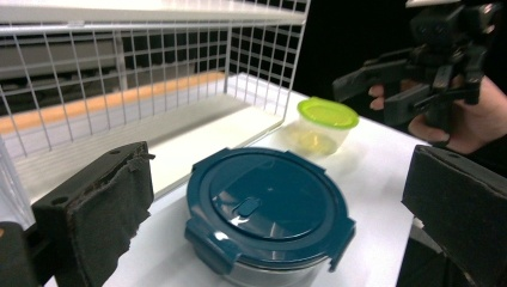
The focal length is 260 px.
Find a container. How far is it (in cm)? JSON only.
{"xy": [269, 207], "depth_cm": 22.4}
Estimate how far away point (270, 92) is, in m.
0.628
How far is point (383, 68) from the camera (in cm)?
28.5
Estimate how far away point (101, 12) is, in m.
0.177
